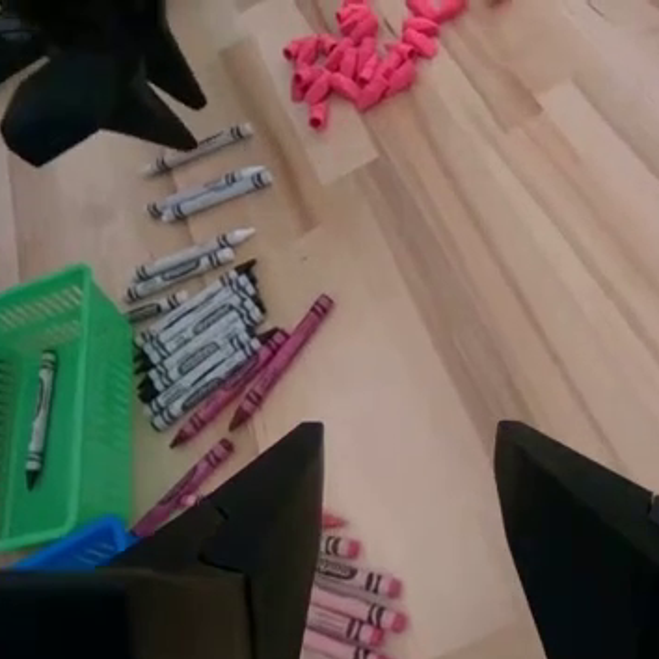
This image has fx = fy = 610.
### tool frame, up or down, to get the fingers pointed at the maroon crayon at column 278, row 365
down

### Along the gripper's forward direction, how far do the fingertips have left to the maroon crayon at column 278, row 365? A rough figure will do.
~0.21 meters

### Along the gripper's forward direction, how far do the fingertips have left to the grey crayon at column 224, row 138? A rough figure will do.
~0.36 meters

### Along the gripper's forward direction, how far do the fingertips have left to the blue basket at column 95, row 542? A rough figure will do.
~0.13 meters

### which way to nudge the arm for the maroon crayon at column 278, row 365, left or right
left

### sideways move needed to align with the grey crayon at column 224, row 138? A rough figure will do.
0.11 meters left

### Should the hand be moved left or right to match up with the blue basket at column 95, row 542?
left

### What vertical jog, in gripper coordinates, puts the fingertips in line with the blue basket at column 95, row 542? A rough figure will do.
0.13 meters down

